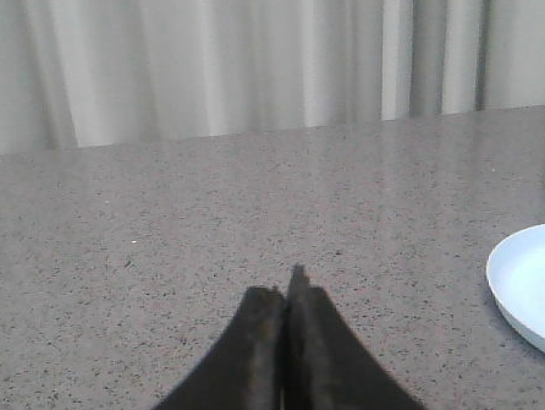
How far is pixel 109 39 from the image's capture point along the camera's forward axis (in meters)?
0.759

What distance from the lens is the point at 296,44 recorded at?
30.74 inches

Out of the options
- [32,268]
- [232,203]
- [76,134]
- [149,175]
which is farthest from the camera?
[76,134]

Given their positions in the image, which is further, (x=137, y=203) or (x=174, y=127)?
(x=174, y=127)

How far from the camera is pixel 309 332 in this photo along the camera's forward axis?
99 mm

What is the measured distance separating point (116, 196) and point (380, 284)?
1.065 feet

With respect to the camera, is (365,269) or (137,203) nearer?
(365,269)

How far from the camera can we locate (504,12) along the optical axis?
798 mm

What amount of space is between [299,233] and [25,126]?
1.498ft

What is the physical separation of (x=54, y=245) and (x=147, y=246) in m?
0.090

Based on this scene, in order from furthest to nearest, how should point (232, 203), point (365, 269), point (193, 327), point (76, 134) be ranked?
point (76, 134)
point (232, 203)
point (365, 269)
point (193, 327)

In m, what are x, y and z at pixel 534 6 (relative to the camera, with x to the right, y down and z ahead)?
(0.344, -0.260, 0.779)

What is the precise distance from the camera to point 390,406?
7.7 centimetres

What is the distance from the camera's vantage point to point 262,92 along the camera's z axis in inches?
32.22

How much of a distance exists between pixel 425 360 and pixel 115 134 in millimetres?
558

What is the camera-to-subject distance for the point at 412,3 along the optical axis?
30.18 inches

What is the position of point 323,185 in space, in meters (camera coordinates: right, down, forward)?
(0.055, -0.021, 0.642)

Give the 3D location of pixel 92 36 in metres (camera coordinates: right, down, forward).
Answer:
(-0.223, -0.209, 0.748)

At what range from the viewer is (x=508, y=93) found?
84.2 centimetres

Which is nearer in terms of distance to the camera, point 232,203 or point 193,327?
point 193,327

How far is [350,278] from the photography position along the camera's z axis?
1.564 feet

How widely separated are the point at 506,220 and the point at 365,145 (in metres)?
0.238

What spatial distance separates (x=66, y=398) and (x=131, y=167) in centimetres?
38.8
